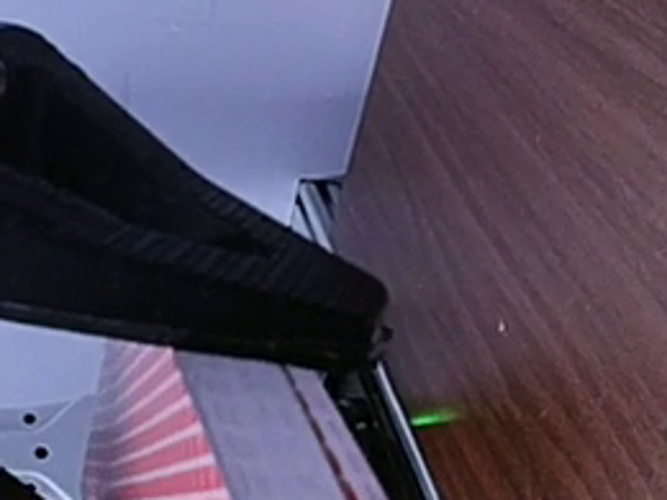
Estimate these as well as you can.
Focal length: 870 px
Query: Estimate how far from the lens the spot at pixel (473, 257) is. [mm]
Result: The spot at pixel (473, 257) sits about 398 millimetres away.
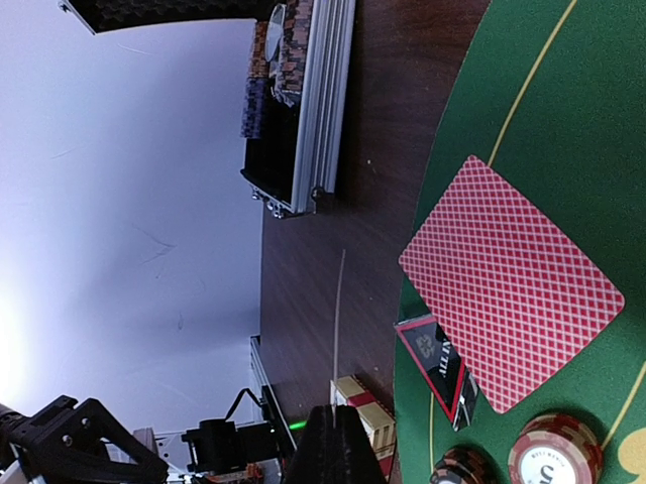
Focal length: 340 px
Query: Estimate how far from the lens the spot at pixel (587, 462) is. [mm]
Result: The spot at pixel (587, 462) sits about 74 millimetres away.
